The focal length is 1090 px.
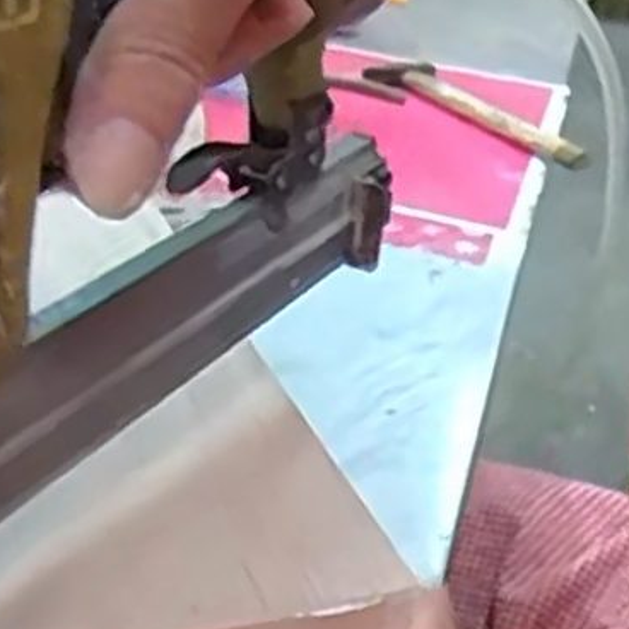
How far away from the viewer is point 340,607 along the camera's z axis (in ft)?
0.853

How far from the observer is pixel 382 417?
50.4 centimetres

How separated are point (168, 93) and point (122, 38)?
0.50 inches

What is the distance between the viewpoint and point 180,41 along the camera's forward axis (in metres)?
0.197

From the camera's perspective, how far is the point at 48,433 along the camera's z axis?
0.236 m

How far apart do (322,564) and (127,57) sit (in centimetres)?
13.4

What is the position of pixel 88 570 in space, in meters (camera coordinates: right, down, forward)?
(-0.054, 0.061, 0.256)

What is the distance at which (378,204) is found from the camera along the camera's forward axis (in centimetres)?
34.9

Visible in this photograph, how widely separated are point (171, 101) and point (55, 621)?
0.119 meters

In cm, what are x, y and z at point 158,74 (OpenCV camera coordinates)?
(-2.9, -4.4, 19.8)

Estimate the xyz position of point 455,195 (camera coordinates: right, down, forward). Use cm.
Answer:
(13.3, -11.4, 106.3)

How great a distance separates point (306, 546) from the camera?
0.897ft

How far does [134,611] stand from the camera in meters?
0.246

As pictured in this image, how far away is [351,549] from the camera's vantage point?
273 millimetres

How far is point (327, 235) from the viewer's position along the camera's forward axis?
332 millimetres
